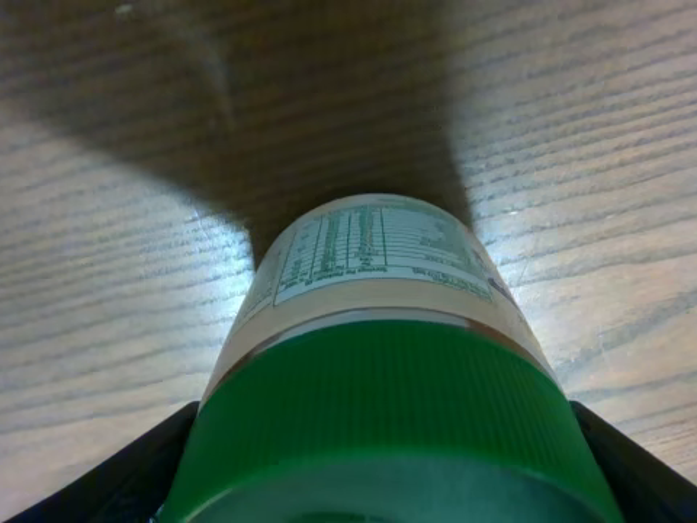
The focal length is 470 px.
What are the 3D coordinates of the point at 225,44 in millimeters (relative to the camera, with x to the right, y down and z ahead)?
(-25, -45, 99)

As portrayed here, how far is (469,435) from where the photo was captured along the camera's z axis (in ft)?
0.18

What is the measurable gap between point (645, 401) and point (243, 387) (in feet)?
0.60

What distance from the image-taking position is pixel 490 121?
113mm

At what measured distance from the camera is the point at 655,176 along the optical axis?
12.6 cm

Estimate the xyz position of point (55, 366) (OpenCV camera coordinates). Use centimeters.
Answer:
(-8.7, 3.1, 14.4)

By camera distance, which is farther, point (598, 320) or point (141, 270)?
point (598, 320)

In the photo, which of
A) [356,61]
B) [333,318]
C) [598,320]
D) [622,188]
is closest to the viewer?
[333,318]

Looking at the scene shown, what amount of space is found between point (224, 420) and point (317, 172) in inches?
2.69

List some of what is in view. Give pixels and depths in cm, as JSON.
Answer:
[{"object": "bottle", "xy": [371, 262], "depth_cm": 8.3}, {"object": "wooden table", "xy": [662, 173], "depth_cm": 12.6}]

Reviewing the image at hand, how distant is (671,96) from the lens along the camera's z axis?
11.4 centimetres

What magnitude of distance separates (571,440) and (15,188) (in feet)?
0.41

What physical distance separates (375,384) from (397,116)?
7.1 cm

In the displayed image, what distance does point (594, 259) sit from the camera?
14.1 centimetres

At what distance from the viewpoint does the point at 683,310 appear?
0.518 feet

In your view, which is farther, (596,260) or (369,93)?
(596,260)

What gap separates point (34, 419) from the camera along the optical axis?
155 mm

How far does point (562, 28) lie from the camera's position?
103 millimetres
